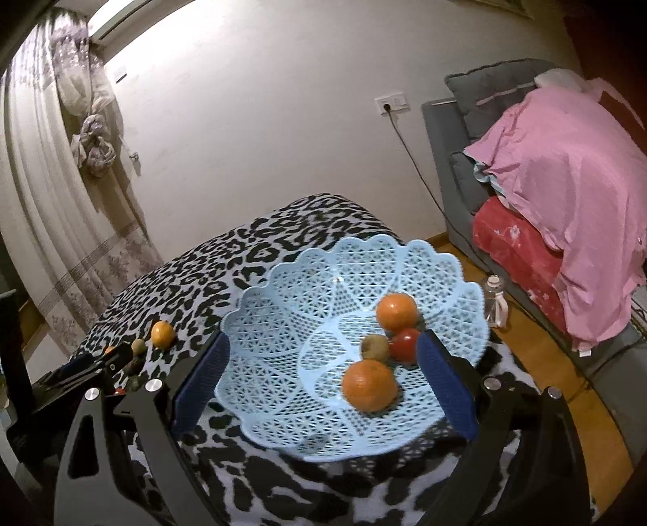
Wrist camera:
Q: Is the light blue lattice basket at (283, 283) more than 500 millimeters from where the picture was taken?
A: no
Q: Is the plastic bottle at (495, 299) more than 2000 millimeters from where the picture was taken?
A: no
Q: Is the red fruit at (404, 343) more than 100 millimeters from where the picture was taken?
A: yes
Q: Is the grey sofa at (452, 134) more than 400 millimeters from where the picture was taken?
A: yes
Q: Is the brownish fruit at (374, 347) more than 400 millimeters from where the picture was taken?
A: no
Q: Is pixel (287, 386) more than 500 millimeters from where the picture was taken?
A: no
